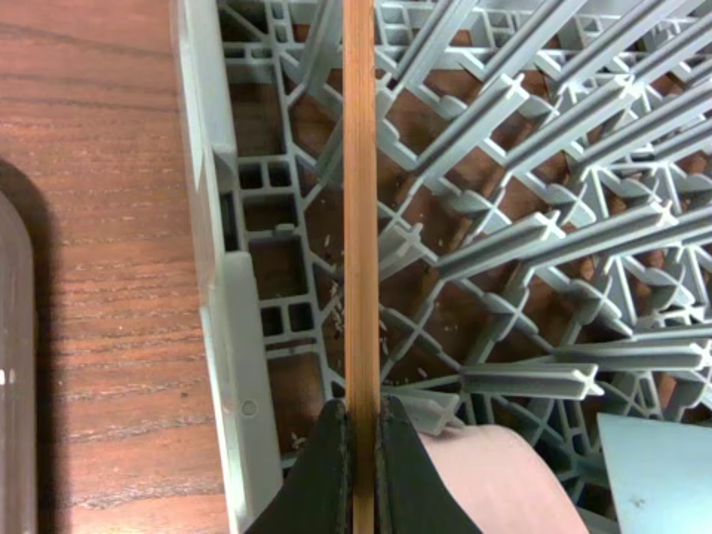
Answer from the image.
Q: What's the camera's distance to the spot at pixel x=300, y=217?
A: About 221 millimeters.
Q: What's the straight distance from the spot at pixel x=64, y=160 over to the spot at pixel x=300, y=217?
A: About 109 millimeters.
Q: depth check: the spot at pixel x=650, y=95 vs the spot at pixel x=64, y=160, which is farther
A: The spot at pixel x=650, y=95.
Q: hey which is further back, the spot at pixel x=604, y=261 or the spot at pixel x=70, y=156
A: The spot at pixel x=604, y=261.
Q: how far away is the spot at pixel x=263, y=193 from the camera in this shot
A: About 219 millimeters.
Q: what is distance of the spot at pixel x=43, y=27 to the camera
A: About 224 millimeters.
